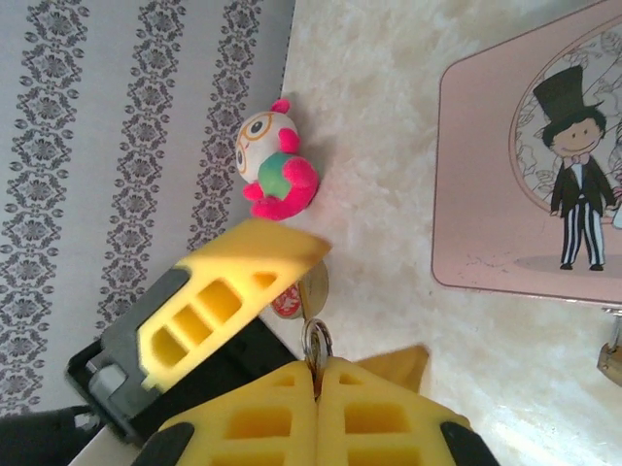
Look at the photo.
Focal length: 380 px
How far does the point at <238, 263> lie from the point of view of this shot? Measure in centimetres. 10.1 centimetres
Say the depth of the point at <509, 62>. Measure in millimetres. 261 millimetres
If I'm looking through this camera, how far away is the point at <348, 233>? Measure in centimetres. 50.4 centimetres
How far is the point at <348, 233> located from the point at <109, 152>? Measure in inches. 15.8 inches
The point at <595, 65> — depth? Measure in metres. 0.220 metres
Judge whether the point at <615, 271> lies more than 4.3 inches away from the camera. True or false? True
